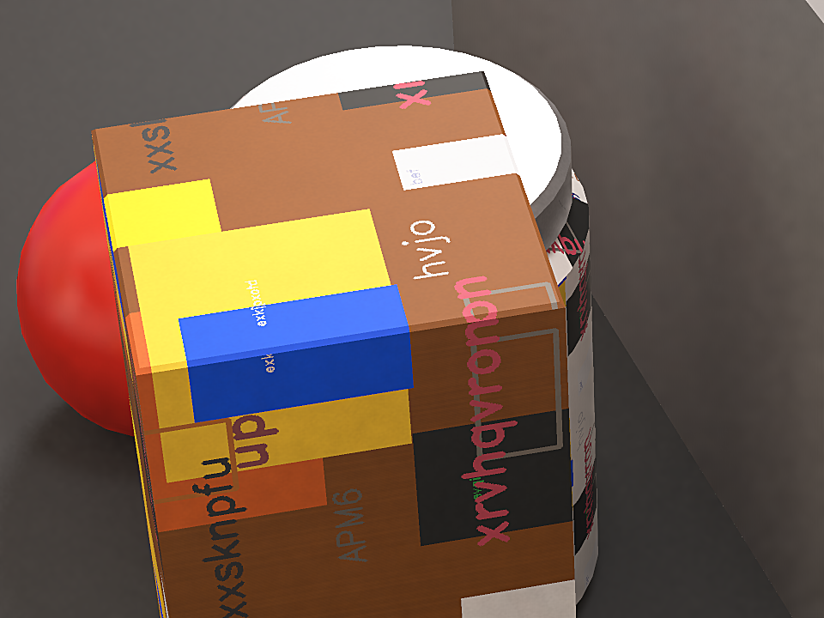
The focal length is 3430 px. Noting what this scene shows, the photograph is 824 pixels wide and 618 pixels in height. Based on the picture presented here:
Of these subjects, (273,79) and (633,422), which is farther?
(633,422)

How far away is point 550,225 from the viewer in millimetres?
713

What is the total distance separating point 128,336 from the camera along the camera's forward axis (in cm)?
59.0

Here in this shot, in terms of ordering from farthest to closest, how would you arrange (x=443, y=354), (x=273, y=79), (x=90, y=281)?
(x=90, y=281) → (x=273, y=79) → (x=443, y=354)

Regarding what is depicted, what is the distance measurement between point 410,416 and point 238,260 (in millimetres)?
41

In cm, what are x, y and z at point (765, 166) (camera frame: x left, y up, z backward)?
(-7.4, 3.0, -72.2)

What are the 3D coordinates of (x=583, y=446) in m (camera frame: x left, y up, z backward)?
(-0.038, -0.030, -0.757)

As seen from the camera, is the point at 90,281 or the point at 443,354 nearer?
the point at 443,354

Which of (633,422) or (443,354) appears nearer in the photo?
(443,354)

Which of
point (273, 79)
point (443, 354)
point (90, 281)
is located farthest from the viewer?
point (90, 281)

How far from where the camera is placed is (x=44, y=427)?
847 millimetres

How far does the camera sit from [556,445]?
604 mm

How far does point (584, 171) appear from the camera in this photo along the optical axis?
853 millimetres

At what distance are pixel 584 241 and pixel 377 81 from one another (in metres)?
0.058

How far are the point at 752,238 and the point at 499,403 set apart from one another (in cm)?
16.0

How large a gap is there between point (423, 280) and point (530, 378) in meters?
0.025

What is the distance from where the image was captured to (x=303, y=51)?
3.167 feet

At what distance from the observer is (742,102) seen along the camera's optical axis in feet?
2.379

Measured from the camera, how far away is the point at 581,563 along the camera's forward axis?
0.776 metres

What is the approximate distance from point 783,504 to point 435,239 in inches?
7.61

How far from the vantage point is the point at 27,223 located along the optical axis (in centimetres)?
91.1

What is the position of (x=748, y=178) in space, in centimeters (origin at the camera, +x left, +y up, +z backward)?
(-7.2, 2.8, -73.4)

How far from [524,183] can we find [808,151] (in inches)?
2.36
